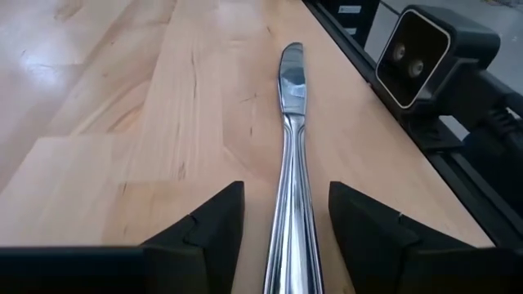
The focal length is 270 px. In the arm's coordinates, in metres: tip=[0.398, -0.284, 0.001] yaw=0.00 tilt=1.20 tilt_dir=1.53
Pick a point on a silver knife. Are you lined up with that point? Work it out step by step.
Silver knife: pixel (291, 140)
Spot straight below the gripper: (288, 195)
Gap right in the image ≈ 0.002 m
Gap up in the image ≈ 0.026 m
Image right, in the arm's axes = (cos(yaw), sin(yaw)) = (cos(0.00), sin(0.00)) = (1.000, 0.000)
Image up, in the arm's axes = (-sin(yaw), cos(yaw)) = (0.000, 1.000)
Move = gap right × image right + gap up × image up = 0.002 × (1.000, 0.000) + 0.026 × (0.000, 1.000) = (0.002, 0.026) m
Target = tip + move = (0.398, -0.284) + (0.002, 0.026) = (0.400, -0.258) m
Length of the move = √(0.002² + 0.026²) = 0.026 m
Lined up (within 0.02 m)? 0.026 ≥ 0.02, so no
